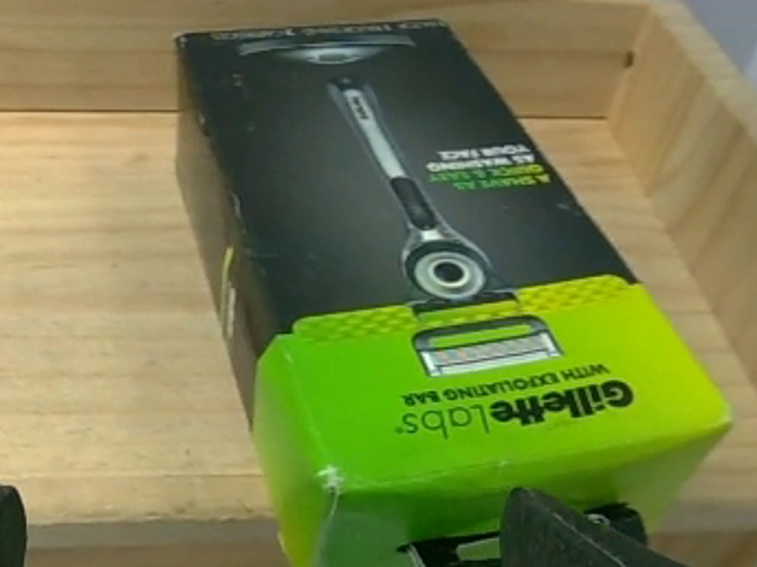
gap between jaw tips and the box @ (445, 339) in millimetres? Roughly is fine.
around 78 millimeters
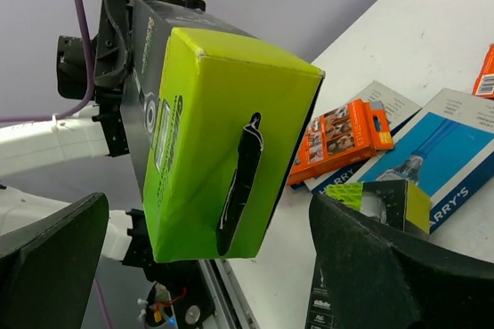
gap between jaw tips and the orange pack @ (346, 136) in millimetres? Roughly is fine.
around 396 millimeters
